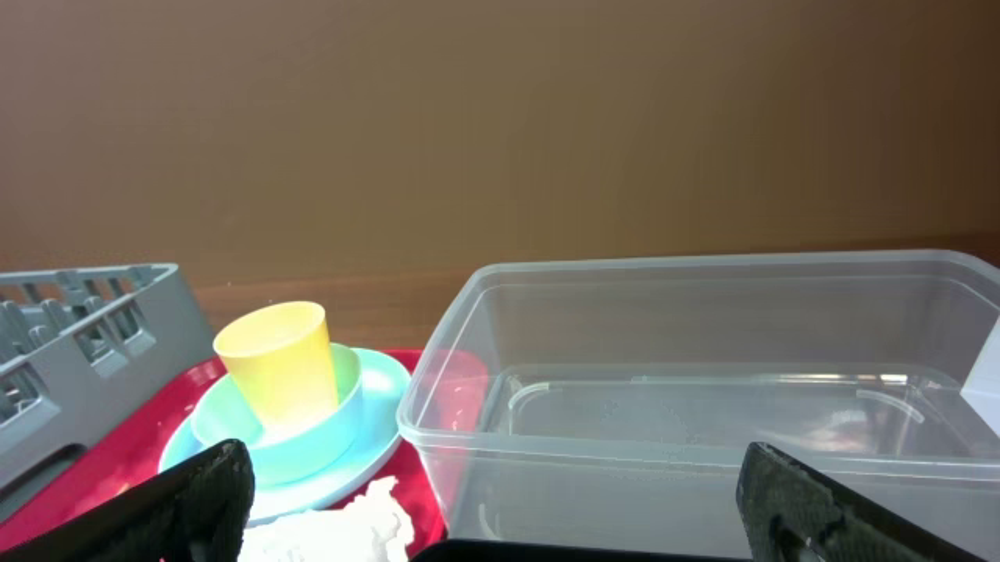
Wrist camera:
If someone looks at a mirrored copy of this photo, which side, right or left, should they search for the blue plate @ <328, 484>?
Right.
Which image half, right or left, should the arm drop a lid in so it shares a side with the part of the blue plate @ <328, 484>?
Left.
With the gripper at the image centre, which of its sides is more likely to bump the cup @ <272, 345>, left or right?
Left.
